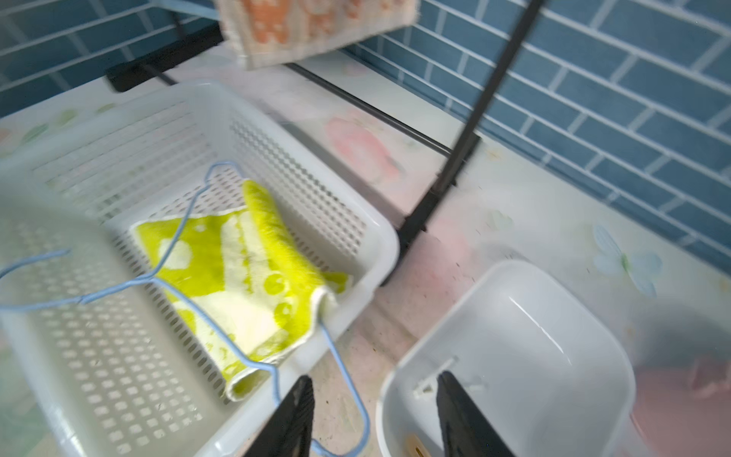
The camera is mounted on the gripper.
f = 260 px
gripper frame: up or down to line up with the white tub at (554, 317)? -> down
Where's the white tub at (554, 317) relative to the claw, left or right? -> right
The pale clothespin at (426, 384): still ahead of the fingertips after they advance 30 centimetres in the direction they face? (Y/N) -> N
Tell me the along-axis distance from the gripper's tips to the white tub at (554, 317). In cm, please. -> about 16.7 centimetres
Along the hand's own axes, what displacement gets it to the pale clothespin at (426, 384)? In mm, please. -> 61 millimetres right, 169 millimetres down, 120 millimetres forward
